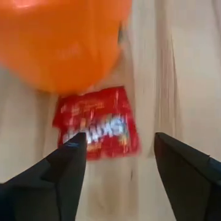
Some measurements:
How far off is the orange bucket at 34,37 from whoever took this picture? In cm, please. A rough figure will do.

The camera is 10 cm from the orange bucket at 34,37.

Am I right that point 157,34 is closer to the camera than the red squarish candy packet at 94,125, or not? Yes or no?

No.

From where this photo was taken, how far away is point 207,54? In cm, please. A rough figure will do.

Estimated at 21 cm.

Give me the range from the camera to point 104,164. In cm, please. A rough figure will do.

18 cm.

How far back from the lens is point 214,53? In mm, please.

Close to 206 mm.

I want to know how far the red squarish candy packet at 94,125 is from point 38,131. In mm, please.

It comes to 56 mm.

